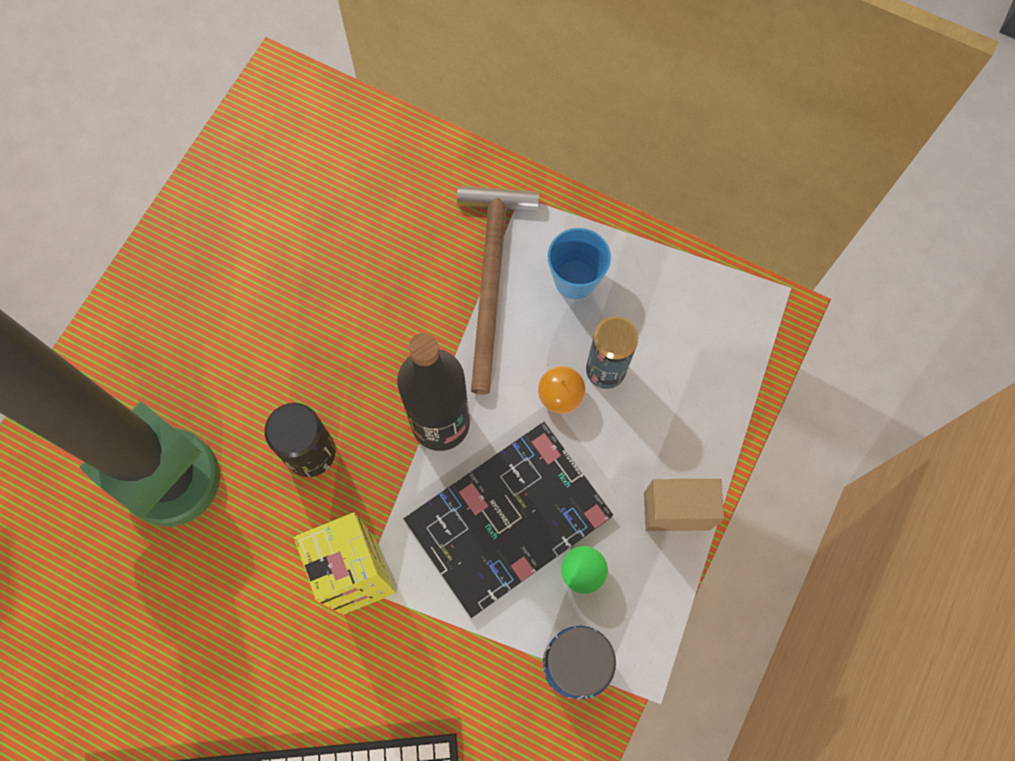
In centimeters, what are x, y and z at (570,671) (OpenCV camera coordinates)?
(6.9, 32.0, 113.8)

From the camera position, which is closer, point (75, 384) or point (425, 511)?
point (75, 384)

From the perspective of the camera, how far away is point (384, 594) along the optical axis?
48.90 inches

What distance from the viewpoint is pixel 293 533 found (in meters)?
1.29

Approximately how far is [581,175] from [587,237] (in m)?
0.51

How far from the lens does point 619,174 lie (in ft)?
5.75

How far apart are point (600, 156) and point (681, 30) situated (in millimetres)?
400

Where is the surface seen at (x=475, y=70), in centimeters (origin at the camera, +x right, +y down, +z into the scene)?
(-5.1, -50.2, 167.7)

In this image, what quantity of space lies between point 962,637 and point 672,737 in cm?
89.4

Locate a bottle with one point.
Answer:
[434, 394]

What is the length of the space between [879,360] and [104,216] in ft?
5.46

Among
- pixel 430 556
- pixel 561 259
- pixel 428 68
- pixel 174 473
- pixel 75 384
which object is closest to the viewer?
pixel 75 384

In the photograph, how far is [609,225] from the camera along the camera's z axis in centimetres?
141.9

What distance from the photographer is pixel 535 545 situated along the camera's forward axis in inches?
50.17

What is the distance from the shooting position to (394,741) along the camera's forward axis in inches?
47.58

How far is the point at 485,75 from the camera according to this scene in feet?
5.50

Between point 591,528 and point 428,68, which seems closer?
point 591,528

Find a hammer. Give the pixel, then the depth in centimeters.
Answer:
[491,269], 137.0 centimeters

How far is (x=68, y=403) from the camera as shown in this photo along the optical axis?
94.0cm
